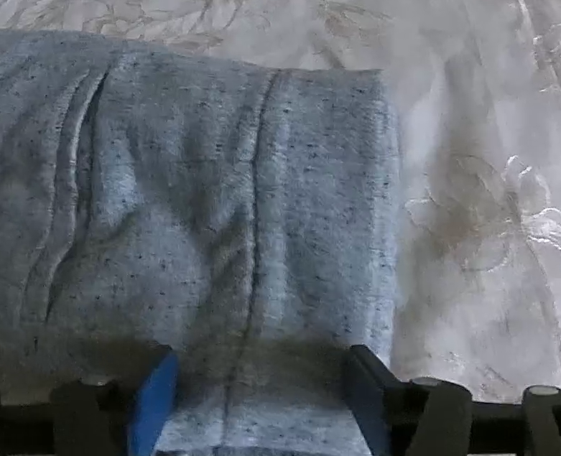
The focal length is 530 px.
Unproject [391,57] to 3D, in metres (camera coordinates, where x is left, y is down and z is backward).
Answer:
(-0.067, -0.103, -0.309)

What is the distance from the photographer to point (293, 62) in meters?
0.312

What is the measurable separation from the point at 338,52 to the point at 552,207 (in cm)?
15.5

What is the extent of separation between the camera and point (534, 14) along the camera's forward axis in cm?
31.9

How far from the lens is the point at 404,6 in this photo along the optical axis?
1.086ft

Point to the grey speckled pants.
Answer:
(133, 217)

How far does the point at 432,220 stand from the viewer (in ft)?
0.835

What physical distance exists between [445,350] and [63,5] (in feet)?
1.207

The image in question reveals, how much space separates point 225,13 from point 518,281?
0.824 feet

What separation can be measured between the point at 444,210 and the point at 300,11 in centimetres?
17.1

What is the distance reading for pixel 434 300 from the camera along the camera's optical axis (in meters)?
0.231

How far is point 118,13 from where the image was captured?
1.180 feet

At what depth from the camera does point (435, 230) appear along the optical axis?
0.824 feet

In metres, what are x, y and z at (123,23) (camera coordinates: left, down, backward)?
(0.111, -0.147, -0.352)

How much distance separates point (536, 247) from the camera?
24.0 centimetres
